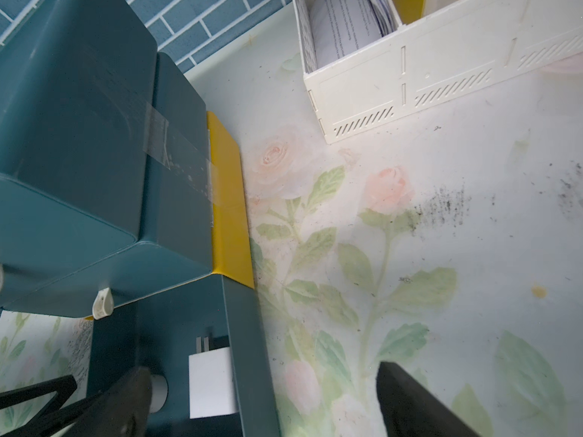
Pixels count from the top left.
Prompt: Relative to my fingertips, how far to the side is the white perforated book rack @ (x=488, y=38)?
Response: 19.0 cm to the right.

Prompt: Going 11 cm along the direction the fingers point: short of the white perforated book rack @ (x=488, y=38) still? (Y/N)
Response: Y

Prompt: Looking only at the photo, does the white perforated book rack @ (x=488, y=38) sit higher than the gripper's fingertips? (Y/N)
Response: Y.

